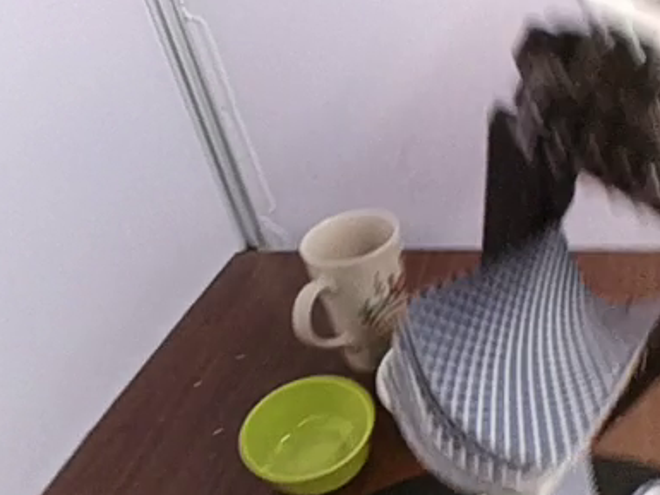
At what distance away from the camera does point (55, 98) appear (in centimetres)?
57.6

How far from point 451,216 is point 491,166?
1.971 ft

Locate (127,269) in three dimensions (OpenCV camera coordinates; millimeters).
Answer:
(-245, 26, 669)

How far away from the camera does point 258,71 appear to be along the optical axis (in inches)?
29.97

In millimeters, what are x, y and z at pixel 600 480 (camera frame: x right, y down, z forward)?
(215, 175, 391)

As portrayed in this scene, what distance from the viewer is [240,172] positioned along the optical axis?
84.4cm

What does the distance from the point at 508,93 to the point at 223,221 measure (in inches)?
17.50

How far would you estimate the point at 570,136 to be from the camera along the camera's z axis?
8.3cm

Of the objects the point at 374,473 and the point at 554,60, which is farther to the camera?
the point at 374,473

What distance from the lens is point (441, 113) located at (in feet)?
2.271

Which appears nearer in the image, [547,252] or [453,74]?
[547,252]

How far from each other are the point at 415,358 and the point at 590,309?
0.211ft

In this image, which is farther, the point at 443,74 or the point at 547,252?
the point at 443,74

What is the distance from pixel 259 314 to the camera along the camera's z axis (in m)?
0.705

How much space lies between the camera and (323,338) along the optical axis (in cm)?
54.1

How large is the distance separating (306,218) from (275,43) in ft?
0.866

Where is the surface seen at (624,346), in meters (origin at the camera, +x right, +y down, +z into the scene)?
(0.083, 0.026, 0.146)

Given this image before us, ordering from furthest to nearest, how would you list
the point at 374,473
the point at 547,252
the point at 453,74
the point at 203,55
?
the point at 203,55
the point at 453,74
the point at 374,473
the point at 547,252

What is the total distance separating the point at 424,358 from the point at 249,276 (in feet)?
2.178

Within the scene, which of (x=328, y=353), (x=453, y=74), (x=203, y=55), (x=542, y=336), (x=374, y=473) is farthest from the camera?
(x=203, y=55)

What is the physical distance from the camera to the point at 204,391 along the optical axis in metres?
0.601

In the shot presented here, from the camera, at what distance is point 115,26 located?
2.154ft

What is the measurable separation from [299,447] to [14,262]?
34.0cm
